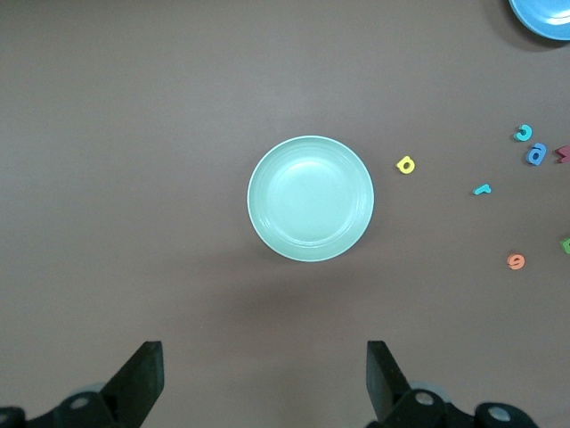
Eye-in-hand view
### Would a move to the left bring the gripper in line with the green plate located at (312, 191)?
No

### in gripper frame, up/down to the green plate?
70 millimetres up

### How far ahead of the fingertips, along the approach axis, is the green plate?
399 millimetres

